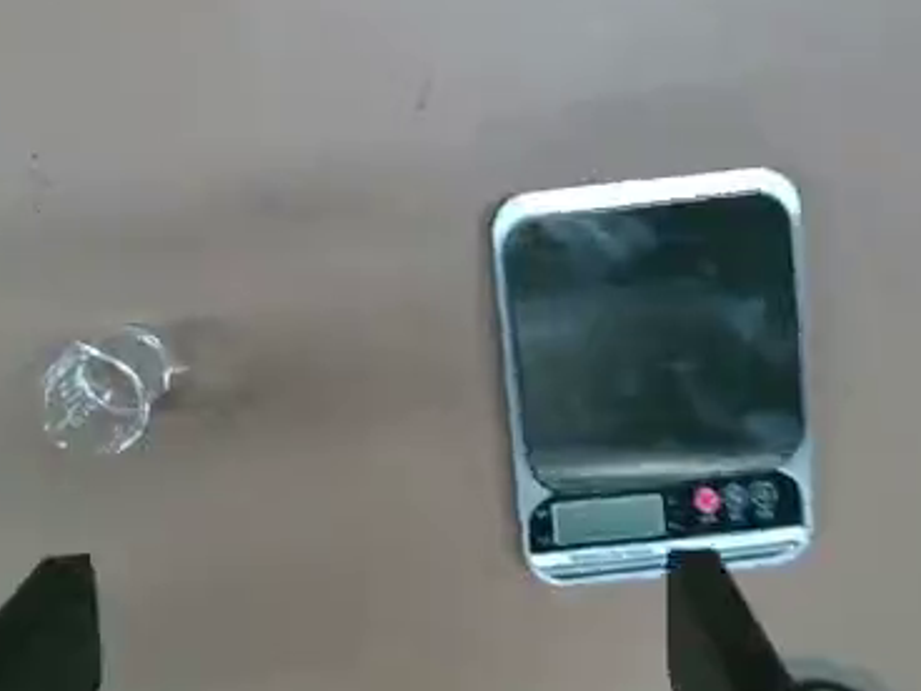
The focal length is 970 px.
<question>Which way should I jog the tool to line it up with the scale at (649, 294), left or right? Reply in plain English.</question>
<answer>From what I can see, right.</answer>
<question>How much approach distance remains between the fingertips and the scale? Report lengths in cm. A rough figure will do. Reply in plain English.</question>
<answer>31 cm forward.</answer>
